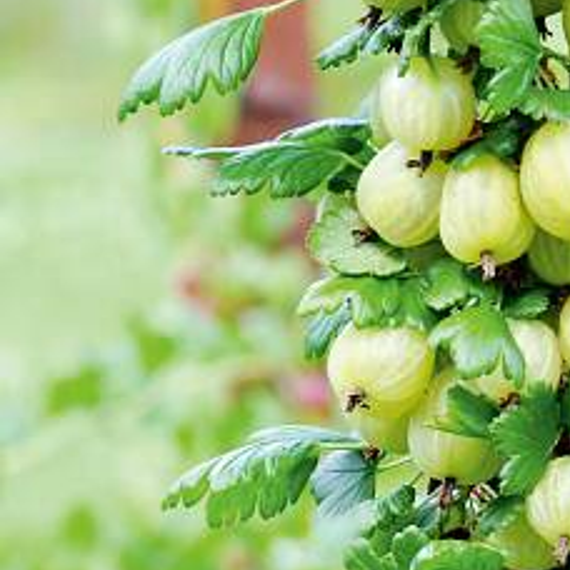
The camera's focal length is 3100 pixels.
What is the true 3D distance from the green leaf @ (286,161) to the spot at pixel (391,316)? (in inches)
Answer:
1.6 in
Estimate the camera's range to the green leaf @ (286,161). (in inches)
Answer:
23.1 in
Please report the distance between the lens and the spot at pixel (553,461). (in inches)
Answer:
22.0 in
What's the z-distance of the spot at pixel (453,18) from the camera? (in inches)
Answer:
22.1 in
Depth of the spot at pixel (436,431) from the viewer? (in inches)
Answer:
22.3 in
Find the depth of the spot at pixel (391,316). (in inches)
Answer:
22.1 in
The spot at pixel (453,18) to the spot at pixel (436,431), how far? (in inches)
Answer:
3.0 in
